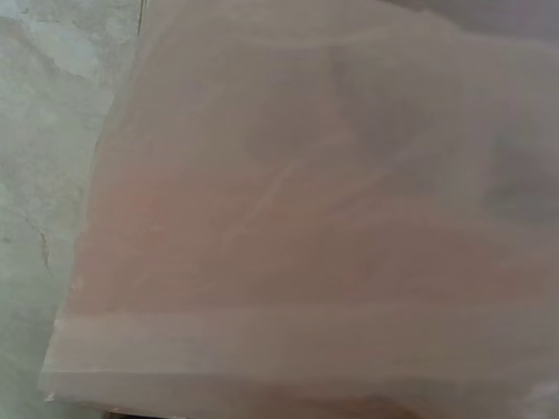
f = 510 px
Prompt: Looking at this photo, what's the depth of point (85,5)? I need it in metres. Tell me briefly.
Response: Estimated at 0.316 m.

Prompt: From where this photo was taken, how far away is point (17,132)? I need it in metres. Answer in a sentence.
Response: Point (17,132) sits about 0.367 m away.

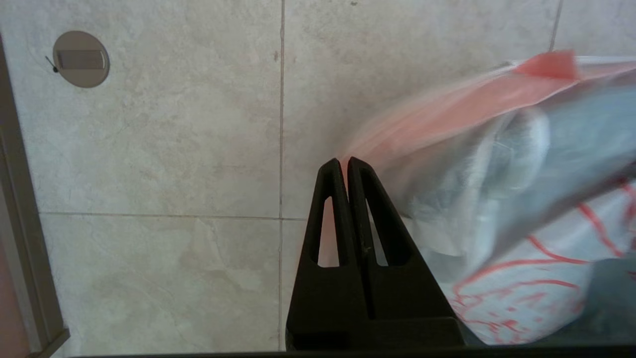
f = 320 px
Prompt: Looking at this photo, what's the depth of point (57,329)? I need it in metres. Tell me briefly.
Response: Estimated at 0.442 m.

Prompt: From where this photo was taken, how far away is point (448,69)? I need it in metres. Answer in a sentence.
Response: Point (448,69) sits about 0.375 m away.

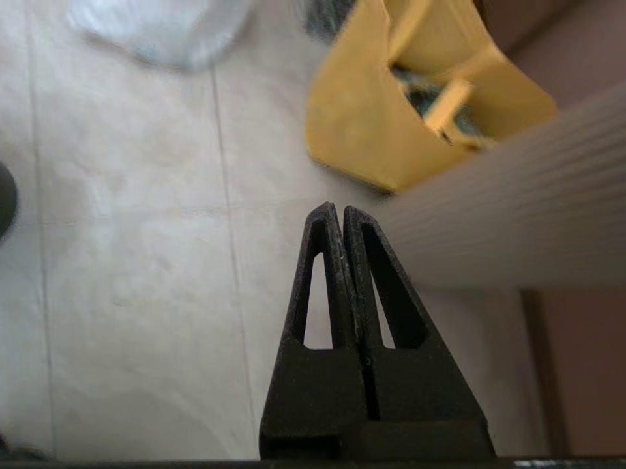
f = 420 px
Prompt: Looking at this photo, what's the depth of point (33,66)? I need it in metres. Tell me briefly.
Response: Estimated at 0.694 m.

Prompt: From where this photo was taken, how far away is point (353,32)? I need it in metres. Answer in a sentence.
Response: Point (353,32) sits about 0.587 m away.

